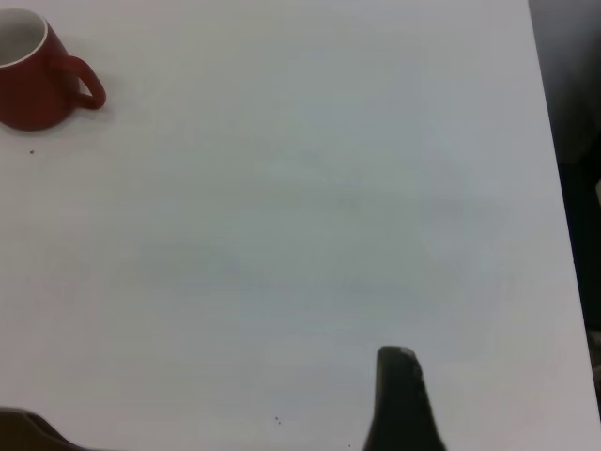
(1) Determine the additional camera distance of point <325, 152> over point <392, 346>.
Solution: 97 mm.
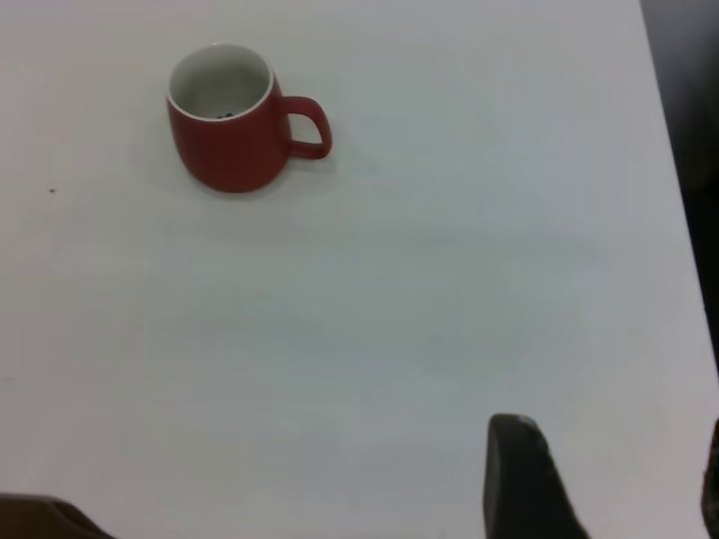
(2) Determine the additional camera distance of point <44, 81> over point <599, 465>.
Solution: 174 mm.
